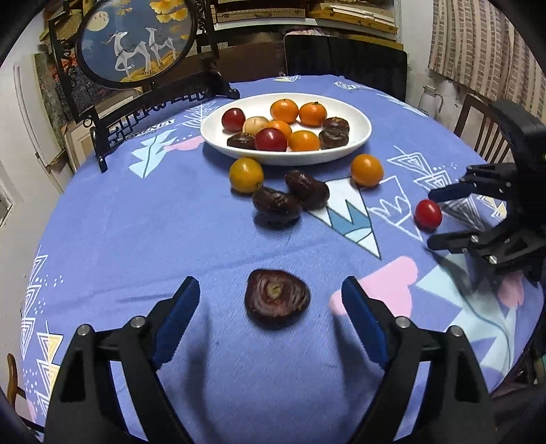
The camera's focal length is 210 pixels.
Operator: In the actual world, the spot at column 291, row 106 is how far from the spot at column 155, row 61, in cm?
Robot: 35.8 centimeters
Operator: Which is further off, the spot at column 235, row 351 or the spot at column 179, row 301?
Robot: The spot at column 235, row 351
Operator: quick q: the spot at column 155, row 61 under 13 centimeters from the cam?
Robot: No
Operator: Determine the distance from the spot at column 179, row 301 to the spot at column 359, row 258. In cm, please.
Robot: 13.8 centimeters
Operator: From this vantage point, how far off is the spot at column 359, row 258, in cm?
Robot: 16.1 centimeters
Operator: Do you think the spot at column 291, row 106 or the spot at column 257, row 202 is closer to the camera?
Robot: The spot at column 257, row 202
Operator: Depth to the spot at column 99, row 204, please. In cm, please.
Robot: 24.3 centimeters
